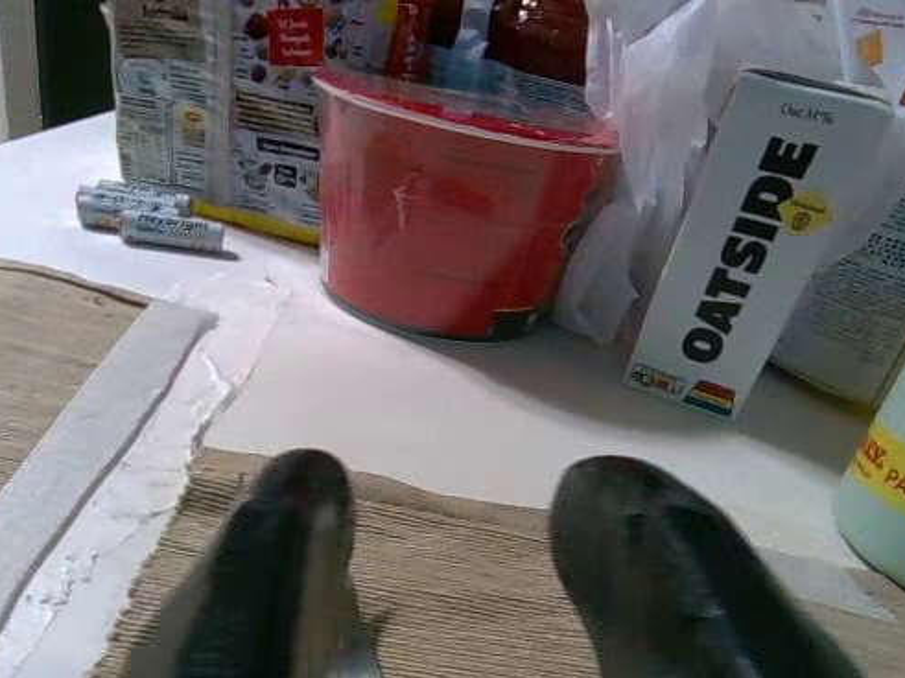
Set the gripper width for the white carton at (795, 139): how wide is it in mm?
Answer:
47 mm.
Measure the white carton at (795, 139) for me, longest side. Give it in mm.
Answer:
120 mm.
